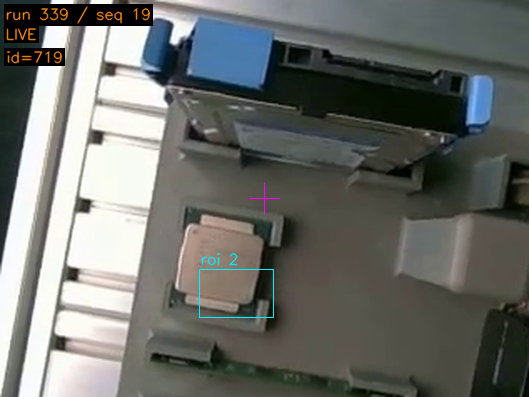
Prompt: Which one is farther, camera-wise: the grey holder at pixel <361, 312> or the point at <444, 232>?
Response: grey holder at pixel <361, 312>

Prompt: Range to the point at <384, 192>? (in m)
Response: 0.368

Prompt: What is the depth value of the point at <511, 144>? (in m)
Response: 0.368

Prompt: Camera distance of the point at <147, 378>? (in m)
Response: 0.366

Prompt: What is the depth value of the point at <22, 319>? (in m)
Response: 0.378

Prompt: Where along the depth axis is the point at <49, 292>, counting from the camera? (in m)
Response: 0.376

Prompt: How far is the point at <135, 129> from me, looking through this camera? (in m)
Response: 0.379

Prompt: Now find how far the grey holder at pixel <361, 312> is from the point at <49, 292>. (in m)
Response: 0.177

